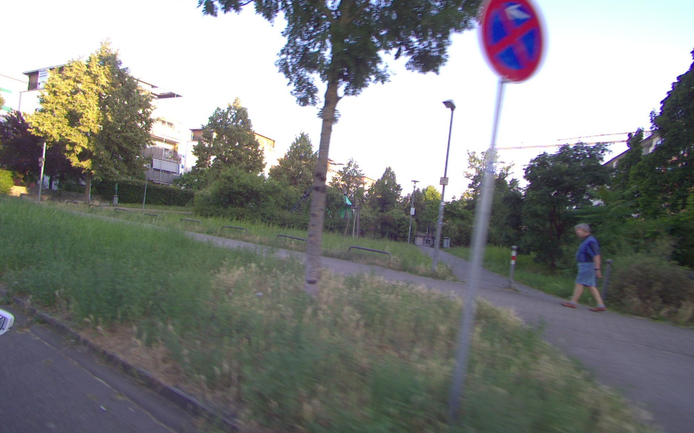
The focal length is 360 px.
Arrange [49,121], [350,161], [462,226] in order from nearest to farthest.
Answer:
[49,121] → [462,226] → [350,161]

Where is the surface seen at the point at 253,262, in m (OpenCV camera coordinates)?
(-2.05, 0.75, 7.73)

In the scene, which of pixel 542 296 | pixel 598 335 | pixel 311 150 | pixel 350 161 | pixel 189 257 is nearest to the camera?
pixel 598 335

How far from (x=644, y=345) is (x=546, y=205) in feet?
27.4

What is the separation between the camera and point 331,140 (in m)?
4.93

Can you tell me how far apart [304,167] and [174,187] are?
1562 centimetres

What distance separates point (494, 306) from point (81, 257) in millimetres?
6608

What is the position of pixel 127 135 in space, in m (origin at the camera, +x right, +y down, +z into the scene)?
(-14.93, -5.91, 24.10)

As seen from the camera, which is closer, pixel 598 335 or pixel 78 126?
pixel 598 335

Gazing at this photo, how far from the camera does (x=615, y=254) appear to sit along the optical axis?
34.3ft

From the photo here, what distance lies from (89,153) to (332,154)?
2750cm

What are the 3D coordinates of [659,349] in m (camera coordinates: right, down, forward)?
(4.41, 1.69, 5.05)

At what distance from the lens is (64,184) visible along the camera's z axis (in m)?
33.5

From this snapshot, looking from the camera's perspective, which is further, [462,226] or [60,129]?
[462,226]

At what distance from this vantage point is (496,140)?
2.33 metres

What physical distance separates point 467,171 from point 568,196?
67.1m

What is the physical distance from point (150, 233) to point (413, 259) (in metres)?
8.02

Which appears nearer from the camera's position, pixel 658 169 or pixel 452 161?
pixel 452 161

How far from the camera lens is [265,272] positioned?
6.64 m

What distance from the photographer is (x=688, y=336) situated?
243 inches

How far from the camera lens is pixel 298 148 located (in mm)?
45489

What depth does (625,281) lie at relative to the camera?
779 cm

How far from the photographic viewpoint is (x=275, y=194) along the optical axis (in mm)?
24468
